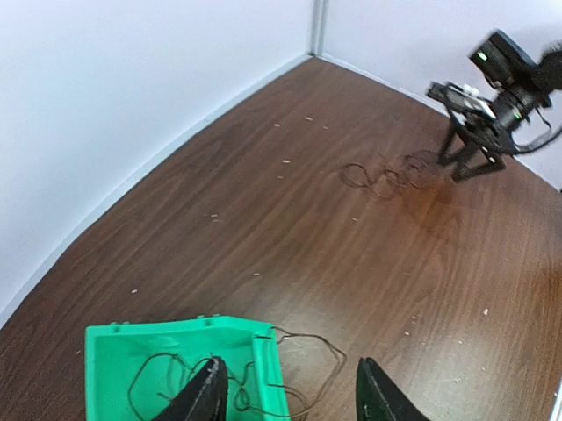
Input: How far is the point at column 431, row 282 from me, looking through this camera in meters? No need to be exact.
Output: Estimated at 0.34m.
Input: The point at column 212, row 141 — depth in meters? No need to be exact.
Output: About 0.46m from the camera.
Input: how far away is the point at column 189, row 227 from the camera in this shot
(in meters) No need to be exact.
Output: Close to 0.37m.
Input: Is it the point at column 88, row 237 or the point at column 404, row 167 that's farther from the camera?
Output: The point at column 404, row 167 is farther.
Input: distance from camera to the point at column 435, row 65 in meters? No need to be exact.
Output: About 0.52m from the camera.
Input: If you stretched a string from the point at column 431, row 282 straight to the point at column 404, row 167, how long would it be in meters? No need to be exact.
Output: Estimated: 0.19m.
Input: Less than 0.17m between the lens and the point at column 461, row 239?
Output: no
